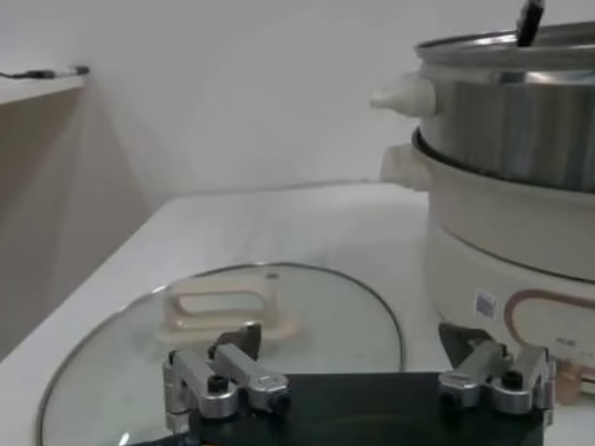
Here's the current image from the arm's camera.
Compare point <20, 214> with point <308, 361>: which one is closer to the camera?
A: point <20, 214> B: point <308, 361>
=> B
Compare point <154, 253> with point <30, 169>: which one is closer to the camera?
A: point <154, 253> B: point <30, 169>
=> A
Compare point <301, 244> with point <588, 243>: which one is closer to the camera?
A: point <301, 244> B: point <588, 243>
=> B
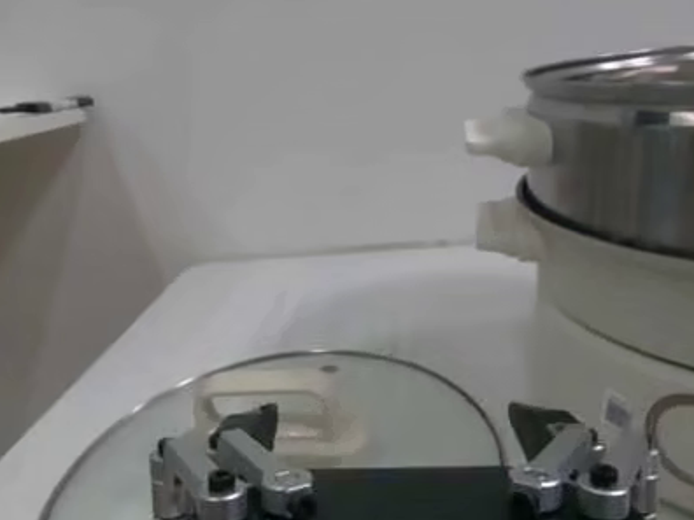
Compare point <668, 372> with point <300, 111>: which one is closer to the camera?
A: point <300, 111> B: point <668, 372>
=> B
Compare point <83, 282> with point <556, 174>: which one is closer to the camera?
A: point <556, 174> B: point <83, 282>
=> A
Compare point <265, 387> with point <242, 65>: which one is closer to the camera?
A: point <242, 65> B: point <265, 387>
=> B
